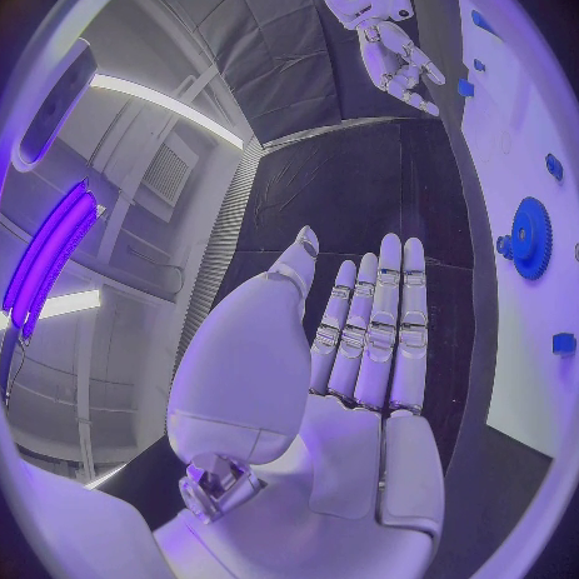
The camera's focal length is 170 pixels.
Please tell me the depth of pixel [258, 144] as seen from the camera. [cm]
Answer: 138.0
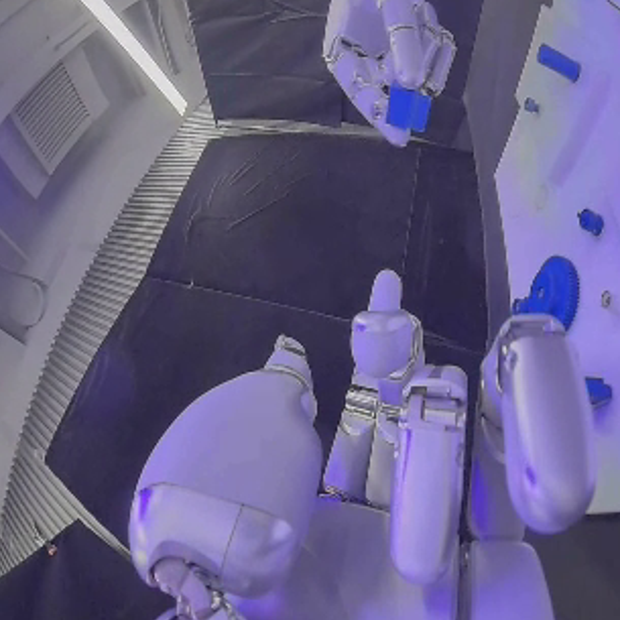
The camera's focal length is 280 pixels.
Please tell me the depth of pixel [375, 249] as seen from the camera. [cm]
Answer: 88.8
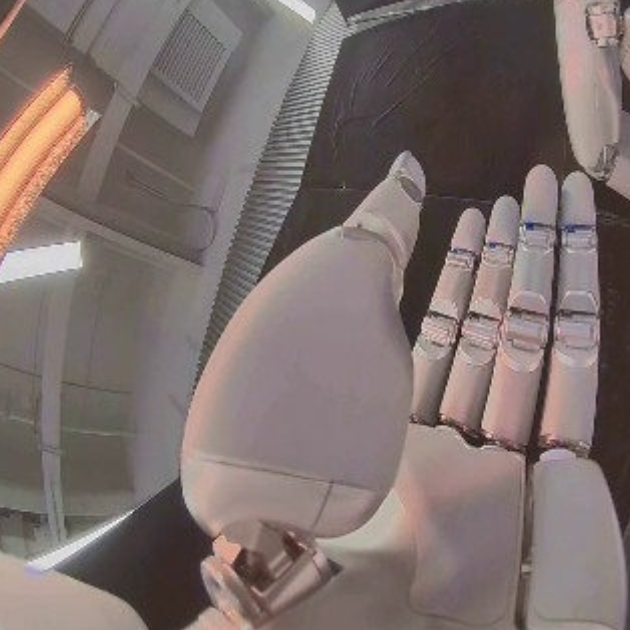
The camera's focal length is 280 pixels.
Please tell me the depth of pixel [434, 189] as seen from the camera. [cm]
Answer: 70.3
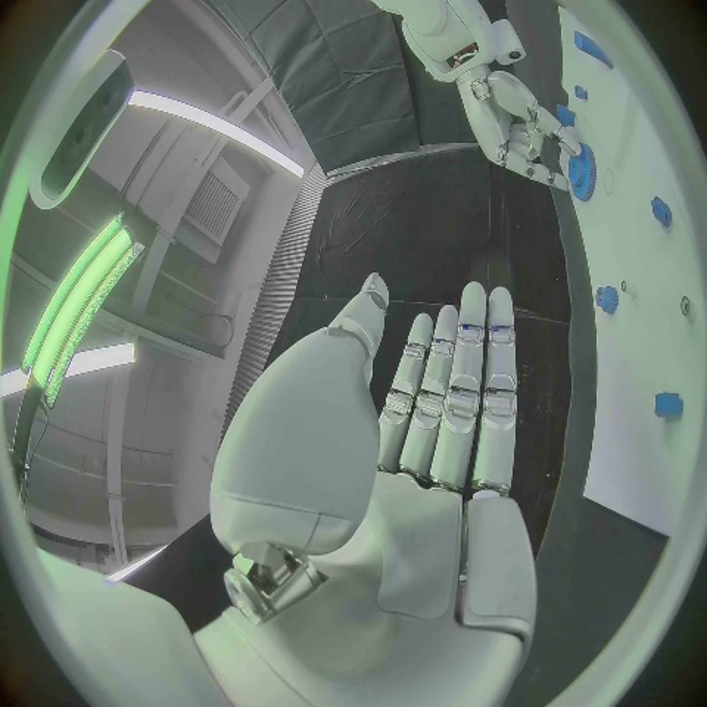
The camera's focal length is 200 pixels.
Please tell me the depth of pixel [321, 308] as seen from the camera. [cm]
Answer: 99.0
